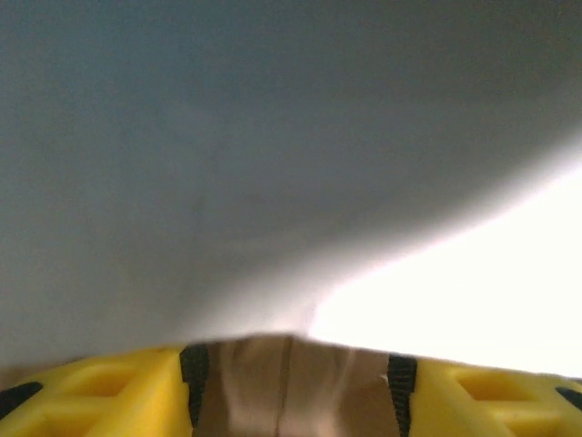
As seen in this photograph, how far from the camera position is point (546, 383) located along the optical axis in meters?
0.06

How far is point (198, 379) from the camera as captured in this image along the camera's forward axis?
0.274 feet

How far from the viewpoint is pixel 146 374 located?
2.63 inches

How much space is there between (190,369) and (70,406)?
0.084 feet

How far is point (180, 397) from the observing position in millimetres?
74

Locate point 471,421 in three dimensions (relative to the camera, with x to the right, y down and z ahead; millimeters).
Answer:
(27, 31, 53)

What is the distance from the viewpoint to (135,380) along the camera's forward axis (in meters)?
0.07

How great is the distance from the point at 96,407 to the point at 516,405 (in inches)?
2.70

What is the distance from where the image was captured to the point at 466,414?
5.4cm

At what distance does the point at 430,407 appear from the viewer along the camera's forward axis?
65 mm

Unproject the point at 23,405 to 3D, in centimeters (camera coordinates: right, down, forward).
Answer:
(-4.4, 3.0, 5.7)

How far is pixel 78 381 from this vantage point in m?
0.07

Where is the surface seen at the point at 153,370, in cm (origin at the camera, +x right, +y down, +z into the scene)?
(-2.7, 3.0, 6.8)

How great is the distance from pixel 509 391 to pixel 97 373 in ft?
0.26

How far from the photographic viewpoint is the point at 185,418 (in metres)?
0.08

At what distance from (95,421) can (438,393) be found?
5.7 cm
